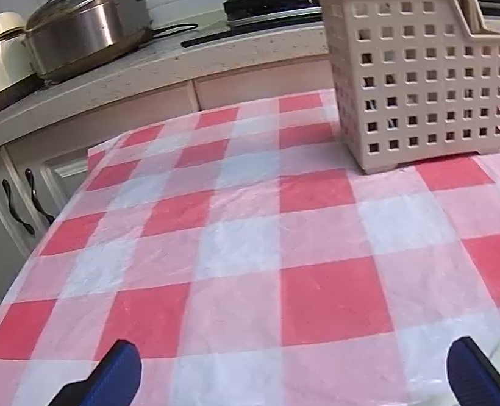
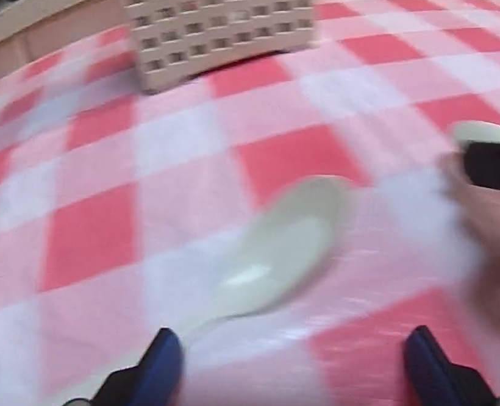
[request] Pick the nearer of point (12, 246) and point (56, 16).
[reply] Point (12, 246) is in front.
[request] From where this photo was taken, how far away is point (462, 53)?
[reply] Around 26.5 cm.
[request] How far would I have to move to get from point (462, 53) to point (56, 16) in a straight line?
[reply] About 48.3 cm, straight-line.
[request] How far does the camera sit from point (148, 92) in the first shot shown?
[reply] Its depth is about 53.1 cm.
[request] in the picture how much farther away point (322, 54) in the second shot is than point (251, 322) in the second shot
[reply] Point (322, 54) in the second shot is 14.5 cm farther back.
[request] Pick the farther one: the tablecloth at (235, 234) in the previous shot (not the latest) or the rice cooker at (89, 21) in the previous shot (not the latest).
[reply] It would be the rice cooker.
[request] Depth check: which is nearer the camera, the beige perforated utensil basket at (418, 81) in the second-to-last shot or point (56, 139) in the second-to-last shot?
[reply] The beige perforated utensil basket at (418, 81) in the second-to-last shot, it seems.
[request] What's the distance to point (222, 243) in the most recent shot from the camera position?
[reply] Around 16.2 cm.
